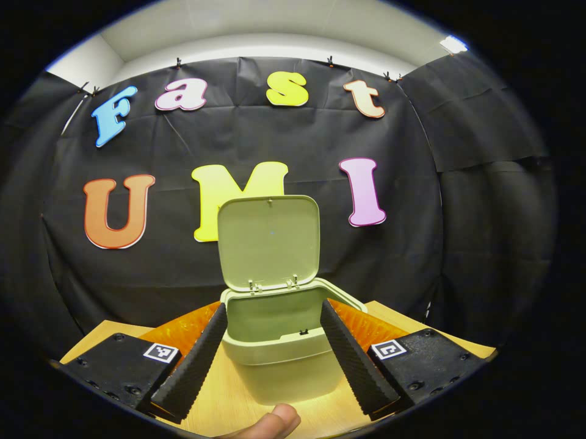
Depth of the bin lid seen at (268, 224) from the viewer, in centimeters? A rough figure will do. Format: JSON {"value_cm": 33}
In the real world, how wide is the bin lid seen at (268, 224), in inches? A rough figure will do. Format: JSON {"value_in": 7}
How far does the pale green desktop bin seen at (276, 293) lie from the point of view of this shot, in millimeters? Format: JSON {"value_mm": 325}
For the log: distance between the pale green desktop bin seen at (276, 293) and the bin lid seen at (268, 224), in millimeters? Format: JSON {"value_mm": 139}
